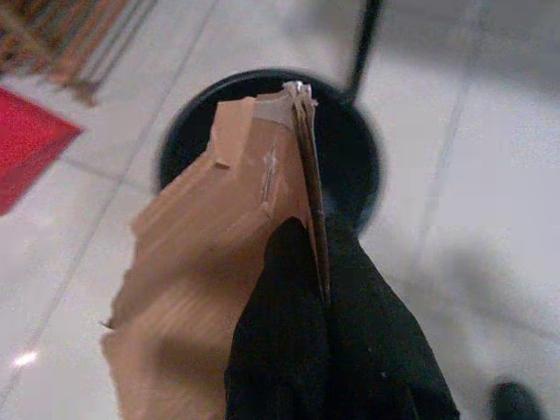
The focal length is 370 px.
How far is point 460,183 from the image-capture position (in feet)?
2.009

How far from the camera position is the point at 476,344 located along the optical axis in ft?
1.781

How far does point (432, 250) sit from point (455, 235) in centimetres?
4.6

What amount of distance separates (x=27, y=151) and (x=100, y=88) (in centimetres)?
17.4

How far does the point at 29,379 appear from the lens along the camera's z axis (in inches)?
22.50

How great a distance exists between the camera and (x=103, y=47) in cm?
71.8

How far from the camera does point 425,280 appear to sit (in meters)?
0.573

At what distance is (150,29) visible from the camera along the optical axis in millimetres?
727

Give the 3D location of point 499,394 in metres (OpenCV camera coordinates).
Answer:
(0.317, 0.267, 0.522)

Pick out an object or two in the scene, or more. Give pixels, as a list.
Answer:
- bin (349,156)

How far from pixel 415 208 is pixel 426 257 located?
0.271 feet

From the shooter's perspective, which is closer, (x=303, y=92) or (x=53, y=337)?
(x=303, y=92)

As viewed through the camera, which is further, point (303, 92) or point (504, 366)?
point (504, 366)

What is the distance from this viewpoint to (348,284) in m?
0.066

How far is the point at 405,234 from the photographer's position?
0.594 m

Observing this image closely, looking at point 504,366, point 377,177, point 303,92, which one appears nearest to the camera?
point 303,92

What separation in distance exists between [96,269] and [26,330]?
14.1 cm

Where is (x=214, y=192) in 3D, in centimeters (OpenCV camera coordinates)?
(-2.9, -0.8, 16.2)
